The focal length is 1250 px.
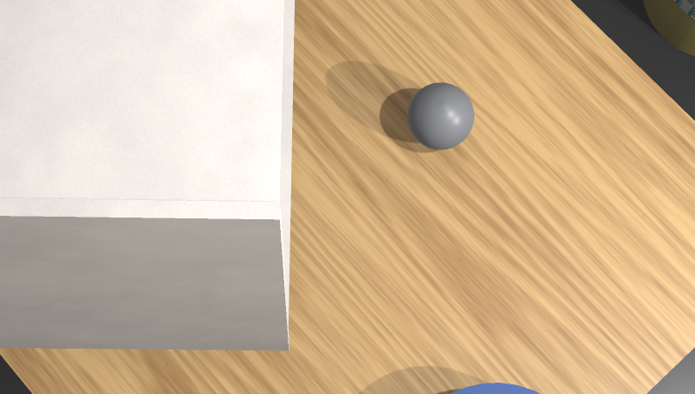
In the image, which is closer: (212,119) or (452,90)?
(212,119)

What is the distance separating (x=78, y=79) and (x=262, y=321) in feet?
0.659

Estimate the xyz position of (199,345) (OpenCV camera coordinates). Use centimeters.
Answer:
(-8.3, 8.3, 70.3)

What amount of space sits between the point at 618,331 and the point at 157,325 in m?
0.267

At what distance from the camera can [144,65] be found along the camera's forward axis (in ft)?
1.604

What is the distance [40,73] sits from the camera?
48.6 cm

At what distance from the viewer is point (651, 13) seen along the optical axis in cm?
78.3

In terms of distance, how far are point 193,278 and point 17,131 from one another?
0.376 ft

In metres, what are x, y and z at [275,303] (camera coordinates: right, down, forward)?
(-0.035, 0.051, 0.604)

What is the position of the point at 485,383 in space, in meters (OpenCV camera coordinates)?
(0.076, 0.103, 0.691)

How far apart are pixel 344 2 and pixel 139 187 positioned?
342 mm

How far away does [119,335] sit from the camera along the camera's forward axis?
2.227 feet

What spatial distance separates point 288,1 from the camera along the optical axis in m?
0.777

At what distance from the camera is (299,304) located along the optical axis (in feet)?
2.380

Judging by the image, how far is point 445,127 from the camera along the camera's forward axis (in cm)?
72.4

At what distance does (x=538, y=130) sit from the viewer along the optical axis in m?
0.763

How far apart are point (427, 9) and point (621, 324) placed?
228 mm

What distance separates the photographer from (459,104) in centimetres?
72.6

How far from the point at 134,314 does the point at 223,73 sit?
0.184 m

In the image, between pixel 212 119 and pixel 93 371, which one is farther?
pixel 93 371
